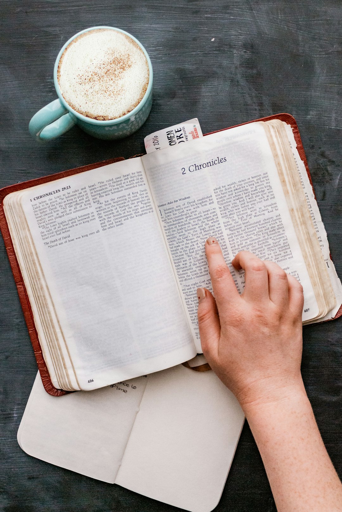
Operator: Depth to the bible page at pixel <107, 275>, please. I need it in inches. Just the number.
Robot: 18.6
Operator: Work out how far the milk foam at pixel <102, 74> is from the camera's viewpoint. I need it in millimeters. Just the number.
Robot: 400
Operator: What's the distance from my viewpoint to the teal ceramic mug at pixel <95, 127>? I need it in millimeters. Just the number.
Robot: 419
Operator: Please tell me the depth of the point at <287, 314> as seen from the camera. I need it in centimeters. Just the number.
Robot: 44.1
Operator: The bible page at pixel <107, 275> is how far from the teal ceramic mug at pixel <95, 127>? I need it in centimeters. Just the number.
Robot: 14.8
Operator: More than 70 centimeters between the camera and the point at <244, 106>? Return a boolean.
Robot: false
